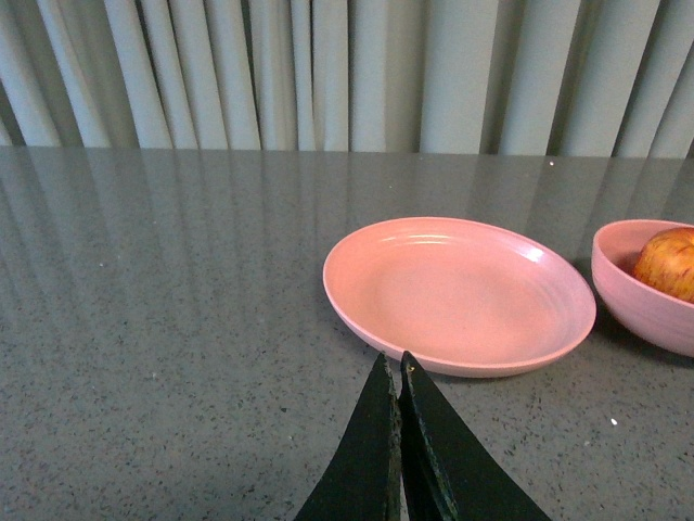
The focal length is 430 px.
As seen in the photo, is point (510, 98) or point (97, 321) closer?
point (97, 321)

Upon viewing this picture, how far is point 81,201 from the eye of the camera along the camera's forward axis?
502 mm

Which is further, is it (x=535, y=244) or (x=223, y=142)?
(x=223, y=142)

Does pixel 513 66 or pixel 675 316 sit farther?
pixel 513 66

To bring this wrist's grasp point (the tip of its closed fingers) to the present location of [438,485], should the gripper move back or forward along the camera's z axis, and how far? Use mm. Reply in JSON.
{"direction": "back", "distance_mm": 36}

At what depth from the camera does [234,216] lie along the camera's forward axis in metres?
0.474

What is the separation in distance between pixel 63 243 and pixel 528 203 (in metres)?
0.510

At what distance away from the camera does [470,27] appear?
59.4 cm

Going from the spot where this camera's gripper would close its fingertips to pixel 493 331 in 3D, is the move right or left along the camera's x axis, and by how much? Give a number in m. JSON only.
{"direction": "right", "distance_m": 0.094}

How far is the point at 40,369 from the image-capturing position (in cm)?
27.0

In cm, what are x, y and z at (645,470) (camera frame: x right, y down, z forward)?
(15.2, 10.4, 21.8)

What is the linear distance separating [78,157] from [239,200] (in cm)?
30.6

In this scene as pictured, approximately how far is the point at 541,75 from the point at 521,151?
0.116 m

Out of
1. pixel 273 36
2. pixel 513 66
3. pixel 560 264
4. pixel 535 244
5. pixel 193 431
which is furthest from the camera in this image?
pixel 513 66

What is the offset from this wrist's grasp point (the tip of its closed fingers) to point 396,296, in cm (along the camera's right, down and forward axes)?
(3.0, 0.2, 23.5)

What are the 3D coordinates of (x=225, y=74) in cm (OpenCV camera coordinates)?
(-17.6, -27.9, 62.4)

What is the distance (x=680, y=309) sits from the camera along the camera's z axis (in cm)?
24.7

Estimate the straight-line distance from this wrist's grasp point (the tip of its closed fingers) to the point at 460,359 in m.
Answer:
0.191

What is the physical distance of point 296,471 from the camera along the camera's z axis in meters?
0.213

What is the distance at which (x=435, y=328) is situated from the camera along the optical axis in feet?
0.999

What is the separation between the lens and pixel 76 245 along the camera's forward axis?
1.340ft

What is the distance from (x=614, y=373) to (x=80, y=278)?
0.408 meters

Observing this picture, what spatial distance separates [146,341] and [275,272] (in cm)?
11.8

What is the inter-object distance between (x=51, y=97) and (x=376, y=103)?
0.502 meters

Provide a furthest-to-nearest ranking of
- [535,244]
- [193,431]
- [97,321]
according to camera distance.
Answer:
1. [535,244]
2. [97,321]
3. [193,431]

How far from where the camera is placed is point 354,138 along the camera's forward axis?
68.5 cm

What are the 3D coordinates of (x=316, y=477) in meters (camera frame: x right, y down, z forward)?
(-0.015, 0.103, 0.211)
